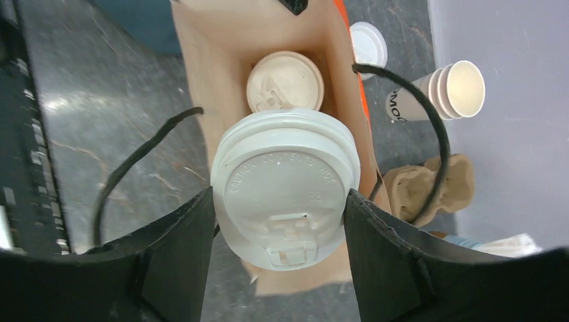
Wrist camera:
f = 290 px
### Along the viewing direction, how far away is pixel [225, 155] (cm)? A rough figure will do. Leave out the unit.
14

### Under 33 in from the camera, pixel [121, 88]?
yep

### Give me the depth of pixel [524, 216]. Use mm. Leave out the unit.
559

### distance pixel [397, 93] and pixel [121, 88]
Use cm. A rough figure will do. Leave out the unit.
46

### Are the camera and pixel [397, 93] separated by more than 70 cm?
nope

